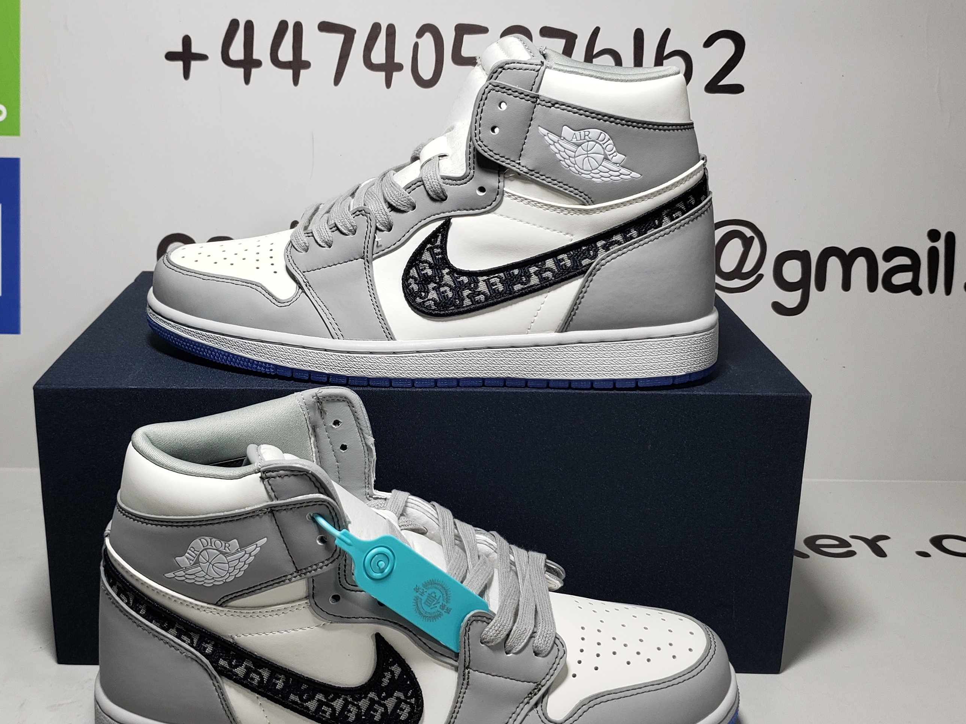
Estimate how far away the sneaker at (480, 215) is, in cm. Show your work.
Opposite edges: (152, 272), (715, 272)
Physical size across the view ~ 27.5 cm
Size in the image = 715 - 152 = 563 px
Focal length ~ 1130 px
Distance from the camera = focal length * physical size / size in the image = 1130 * 27.5 / 563 = 55.2 cm
